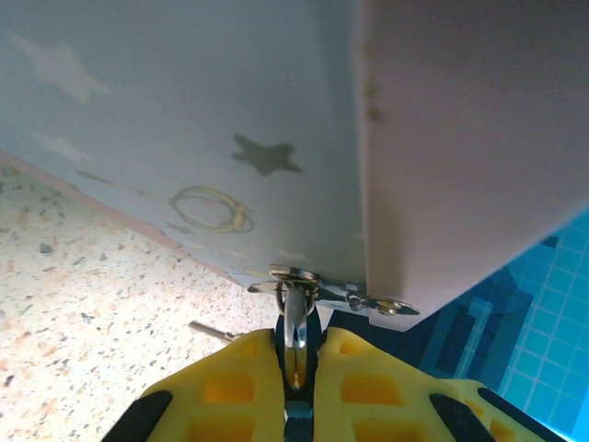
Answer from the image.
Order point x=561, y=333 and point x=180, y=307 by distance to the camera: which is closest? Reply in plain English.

Point x=180, y=307 is nearer.

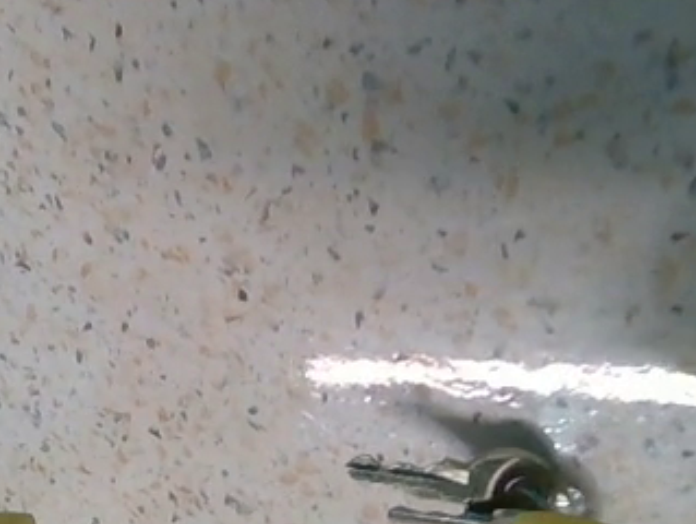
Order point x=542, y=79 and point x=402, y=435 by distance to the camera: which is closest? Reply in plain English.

Point x=542, y=79 is nearer.

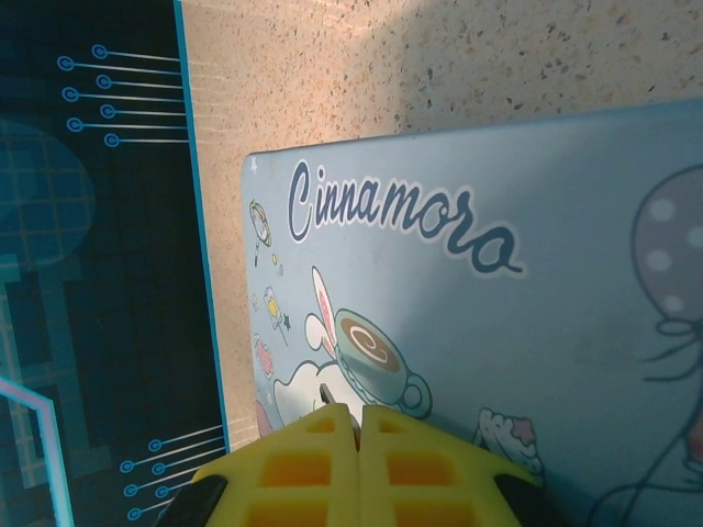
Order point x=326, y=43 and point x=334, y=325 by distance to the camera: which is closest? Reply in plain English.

Point x=334, y=325 is nearer.

